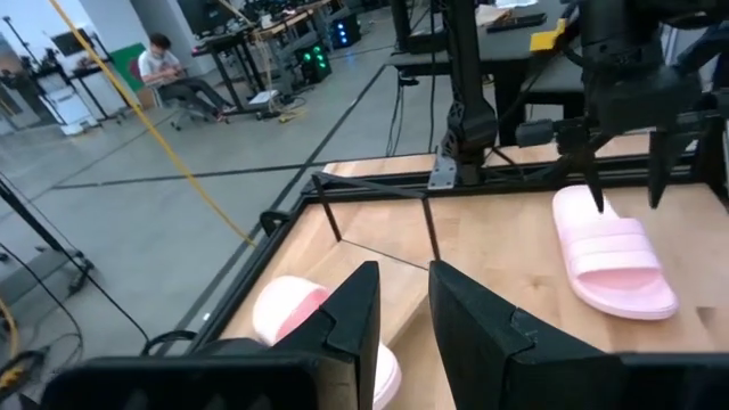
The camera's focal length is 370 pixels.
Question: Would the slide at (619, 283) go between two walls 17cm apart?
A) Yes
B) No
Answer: A

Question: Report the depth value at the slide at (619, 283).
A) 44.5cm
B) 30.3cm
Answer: A

